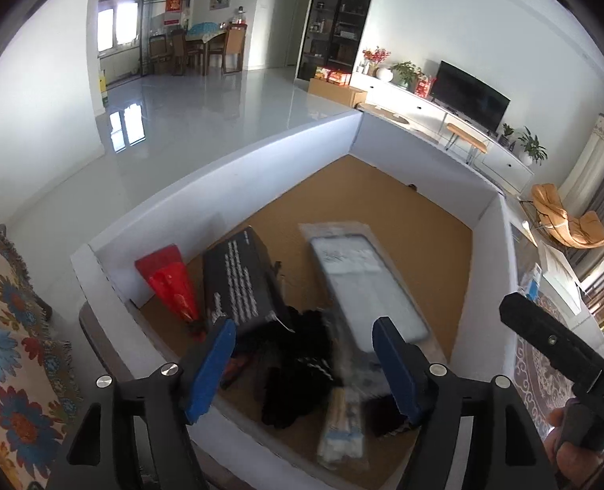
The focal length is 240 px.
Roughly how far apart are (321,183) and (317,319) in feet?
0.776

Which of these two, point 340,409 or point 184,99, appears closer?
point 340,409

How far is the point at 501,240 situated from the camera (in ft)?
0.738

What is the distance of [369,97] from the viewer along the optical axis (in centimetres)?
272.2

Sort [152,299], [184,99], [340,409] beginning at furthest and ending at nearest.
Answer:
1. [184,99]
2. [152,299]
3. [340,409]

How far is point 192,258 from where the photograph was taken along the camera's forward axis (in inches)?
9.34

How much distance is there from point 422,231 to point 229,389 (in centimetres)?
32.4

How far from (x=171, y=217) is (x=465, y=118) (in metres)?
3.540

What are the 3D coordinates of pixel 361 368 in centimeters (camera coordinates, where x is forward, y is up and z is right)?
(15.8, -9.0, 4.4)

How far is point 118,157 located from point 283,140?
170.9cm

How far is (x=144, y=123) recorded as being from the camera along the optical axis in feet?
5.333

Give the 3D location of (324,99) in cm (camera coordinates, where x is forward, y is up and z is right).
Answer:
(251.7, 173.4, 27.0)

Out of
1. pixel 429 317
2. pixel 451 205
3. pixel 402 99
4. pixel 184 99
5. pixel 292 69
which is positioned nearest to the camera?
pixel 429 317

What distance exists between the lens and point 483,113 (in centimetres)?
216.5

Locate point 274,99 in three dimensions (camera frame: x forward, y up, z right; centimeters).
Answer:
(219.7, 151.6, -28.0)

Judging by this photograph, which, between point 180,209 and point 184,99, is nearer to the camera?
point 180,209

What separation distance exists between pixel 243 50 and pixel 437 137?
3178 millimetres

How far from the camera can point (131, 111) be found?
6.000ft

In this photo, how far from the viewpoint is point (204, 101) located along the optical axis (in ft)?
6.567

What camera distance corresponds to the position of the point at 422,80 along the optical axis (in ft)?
7.382

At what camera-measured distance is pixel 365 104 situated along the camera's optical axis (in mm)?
2593

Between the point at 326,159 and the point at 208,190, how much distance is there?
0.231 meters
